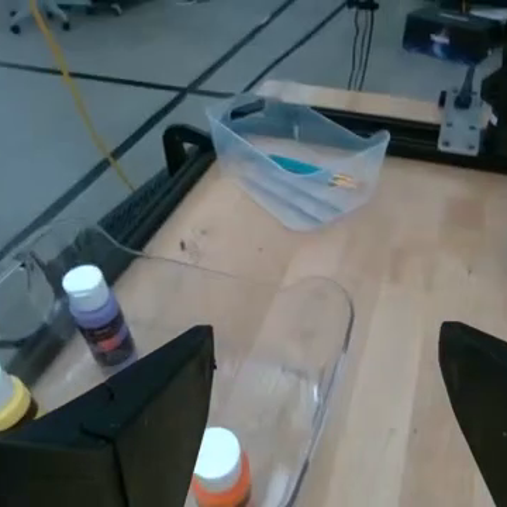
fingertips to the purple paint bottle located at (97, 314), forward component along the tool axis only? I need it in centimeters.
19.8 centimeters
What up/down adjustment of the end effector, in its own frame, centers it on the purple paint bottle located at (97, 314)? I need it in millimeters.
95 millimeters down
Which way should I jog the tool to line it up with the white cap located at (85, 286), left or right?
Left
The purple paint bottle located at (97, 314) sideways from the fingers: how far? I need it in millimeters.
143 millimeters to the left
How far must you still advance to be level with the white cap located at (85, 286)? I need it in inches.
7.6 inches
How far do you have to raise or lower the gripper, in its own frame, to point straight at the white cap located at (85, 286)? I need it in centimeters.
7.2 centimeters down
